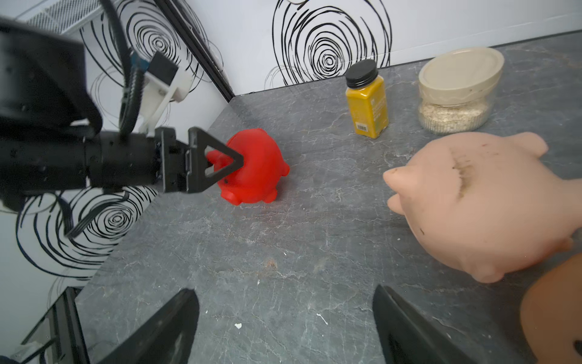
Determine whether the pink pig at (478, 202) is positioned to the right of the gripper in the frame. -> yes
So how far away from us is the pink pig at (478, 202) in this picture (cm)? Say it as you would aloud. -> fourteen centimetres
